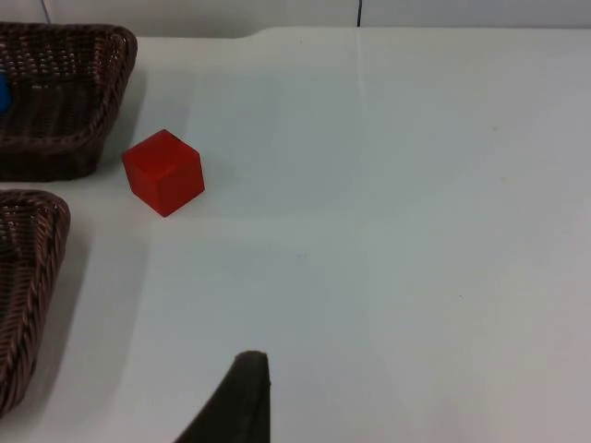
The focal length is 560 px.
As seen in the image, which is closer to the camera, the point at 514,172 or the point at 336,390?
the point at 336,390

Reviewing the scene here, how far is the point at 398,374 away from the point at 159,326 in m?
0.187

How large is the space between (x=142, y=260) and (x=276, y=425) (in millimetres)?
186

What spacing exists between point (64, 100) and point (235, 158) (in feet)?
0.651

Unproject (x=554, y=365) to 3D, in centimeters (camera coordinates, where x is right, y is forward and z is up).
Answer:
(19.3, 42.1, -9.5)

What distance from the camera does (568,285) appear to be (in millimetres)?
468

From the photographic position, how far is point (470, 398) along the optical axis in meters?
0.404

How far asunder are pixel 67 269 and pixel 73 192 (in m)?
0.093

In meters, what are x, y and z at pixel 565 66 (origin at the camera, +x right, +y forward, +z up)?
(0.321, 0.672, 0.202)

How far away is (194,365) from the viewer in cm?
42.0

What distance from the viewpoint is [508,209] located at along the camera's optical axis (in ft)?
1.720

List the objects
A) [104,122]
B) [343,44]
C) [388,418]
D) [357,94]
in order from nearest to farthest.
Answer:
1. [388,418]
2. [104,122]
3. [357,94]
4. [343,44]

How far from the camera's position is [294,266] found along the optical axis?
1.575 feet

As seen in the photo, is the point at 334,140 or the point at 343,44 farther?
the point at 343,44

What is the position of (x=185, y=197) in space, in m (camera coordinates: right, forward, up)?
(-0.101, 0.521, 0.037)

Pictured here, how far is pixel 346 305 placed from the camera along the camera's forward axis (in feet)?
1.492

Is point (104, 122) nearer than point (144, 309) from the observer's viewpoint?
No

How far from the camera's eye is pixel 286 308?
452mm

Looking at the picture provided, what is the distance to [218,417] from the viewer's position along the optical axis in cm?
8.6

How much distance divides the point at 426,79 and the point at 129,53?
0.329 meters

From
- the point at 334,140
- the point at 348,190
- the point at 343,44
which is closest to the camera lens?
the point at 348,190

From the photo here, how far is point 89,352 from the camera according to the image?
42.8 cm

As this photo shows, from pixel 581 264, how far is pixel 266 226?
0.272 meters
